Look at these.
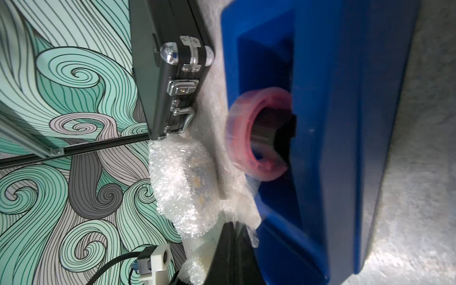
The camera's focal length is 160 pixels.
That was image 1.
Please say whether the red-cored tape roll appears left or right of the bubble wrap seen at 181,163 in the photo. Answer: right
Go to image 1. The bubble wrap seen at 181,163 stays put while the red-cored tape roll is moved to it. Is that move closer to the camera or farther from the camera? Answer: farther
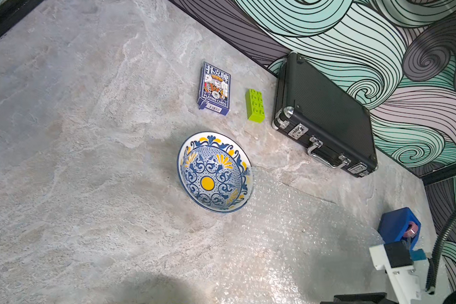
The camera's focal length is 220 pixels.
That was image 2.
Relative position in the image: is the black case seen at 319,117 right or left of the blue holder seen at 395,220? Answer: left
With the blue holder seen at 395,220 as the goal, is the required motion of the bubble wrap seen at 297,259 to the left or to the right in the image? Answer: right
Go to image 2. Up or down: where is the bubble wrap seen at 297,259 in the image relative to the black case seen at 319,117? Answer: down
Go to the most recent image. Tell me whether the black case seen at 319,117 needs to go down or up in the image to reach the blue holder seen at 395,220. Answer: down
